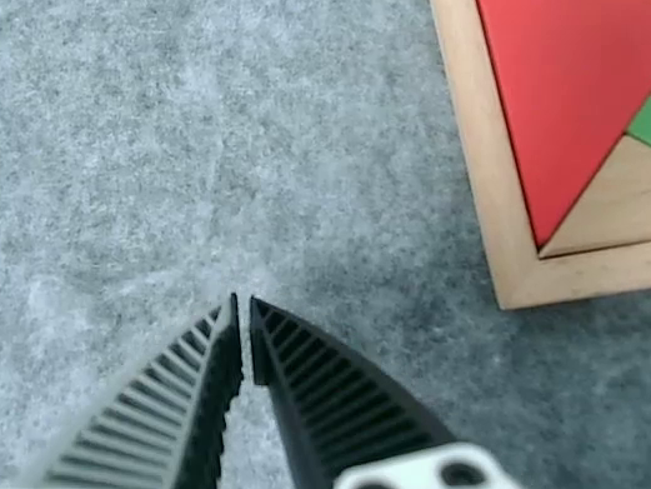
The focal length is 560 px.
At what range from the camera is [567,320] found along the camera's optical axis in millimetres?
131

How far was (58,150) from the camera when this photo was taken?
16.7cm

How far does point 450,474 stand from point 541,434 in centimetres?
6.1

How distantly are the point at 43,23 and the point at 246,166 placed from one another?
87 millimetres

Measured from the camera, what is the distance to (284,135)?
152 mm

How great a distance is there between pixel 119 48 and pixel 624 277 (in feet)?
0.489

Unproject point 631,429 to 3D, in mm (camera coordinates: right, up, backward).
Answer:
(65, -40, -125)

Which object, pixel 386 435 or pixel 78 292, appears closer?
pixel 386 435

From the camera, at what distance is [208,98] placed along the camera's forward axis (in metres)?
0.159

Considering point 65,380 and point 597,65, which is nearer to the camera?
point 597,65

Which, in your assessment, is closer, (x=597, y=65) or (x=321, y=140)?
(x=597, y=65)

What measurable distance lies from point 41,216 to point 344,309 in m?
0.095

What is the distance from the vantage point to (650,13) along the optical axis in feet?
0.420

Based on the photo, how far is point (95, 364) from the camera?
15.4 centimetres

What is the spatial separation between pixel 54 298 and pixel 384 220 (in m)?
0.097

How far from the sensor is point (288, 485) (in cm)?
13.8

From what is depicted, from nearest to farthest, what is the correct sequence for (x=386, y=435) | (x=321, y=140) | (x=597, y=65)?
(x=386, y=435)
(x=597, y=65)
(x=321, y=140)

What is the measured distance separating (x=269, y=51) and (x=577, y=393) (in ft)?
0.380

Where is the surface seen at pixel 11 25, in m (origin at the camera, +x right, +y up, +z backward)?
(-0.102, 0.071, -0.178)

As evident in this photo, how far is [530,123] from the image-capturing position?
5.17 inches

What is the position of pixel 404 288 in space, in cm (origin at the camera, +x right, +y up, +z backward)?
(1.9, -1.1, -14.0)

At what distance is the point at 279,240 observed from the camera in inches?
5.82

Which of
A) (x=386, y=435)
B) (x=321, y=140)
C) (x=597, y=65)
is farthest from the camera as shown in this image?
(x=321, y=140)
